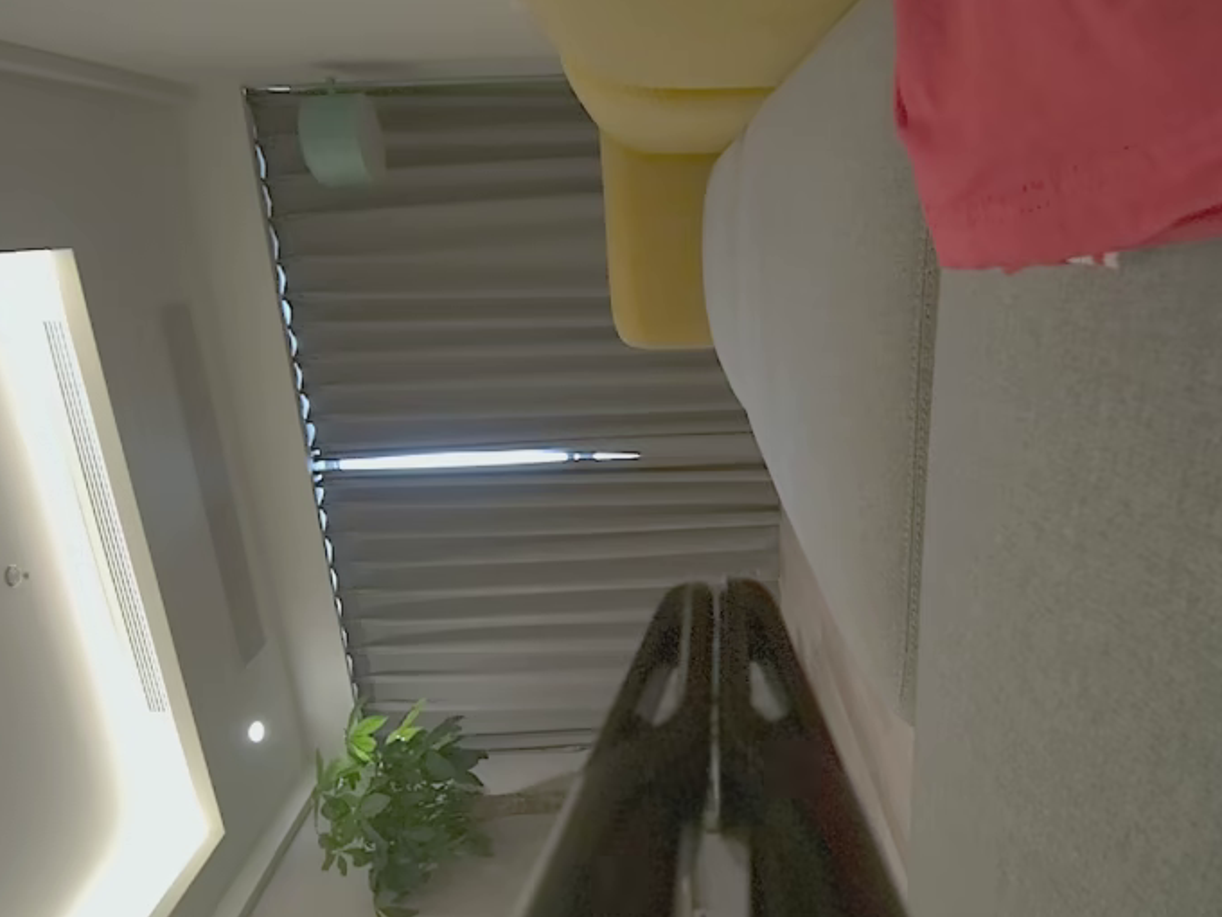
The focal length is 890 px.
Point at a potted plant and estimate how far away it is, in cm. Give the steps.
Location: (398, 788)
Edge pixels: (323, 862), (466, 747)
Span in pixels = sqrt((466 - 323)^2 + (862 - 747)^2) = 184 px
Real span ≈ 68.6 cm
Depth = focal length * real span / span in pixels = 890 * 68.6 / 184 = 331.8 cm
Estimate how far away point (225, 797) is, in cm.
351.9
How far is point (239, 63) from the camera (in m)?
2.733
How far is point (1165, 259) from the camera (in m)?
0.193
